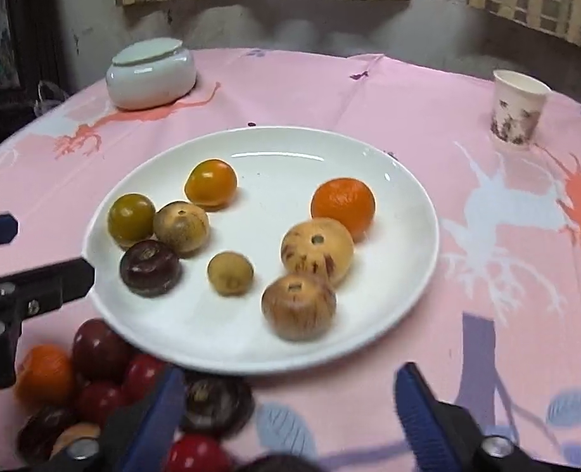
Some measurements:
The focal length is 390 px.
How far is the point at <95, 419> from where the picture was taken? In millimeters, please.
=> Approx. 169 mm
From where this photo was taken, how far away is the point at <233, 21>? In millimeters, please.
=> Approx. 1083 mm
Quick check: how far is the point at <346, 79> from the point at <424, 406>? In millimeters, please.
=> Approx. 536 mm
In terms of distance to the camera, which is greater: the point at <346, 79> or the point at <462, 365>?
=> The point at <346, 79>
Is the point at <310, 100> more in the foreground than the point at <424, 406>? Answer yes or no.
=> No
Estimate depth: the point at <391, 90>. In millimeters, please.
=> Approx. 512 mm
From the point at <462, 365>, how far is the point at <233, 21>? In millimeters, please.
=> Approx. 1185 mm
